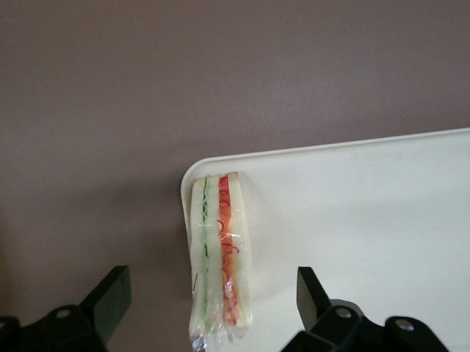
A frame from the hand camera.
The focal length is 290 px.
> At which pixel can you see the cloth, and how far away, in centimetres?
I don't see the cloth anywhere in the frame.
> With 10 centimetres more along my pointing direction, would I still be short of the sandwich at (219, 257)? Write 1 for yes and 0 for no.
0
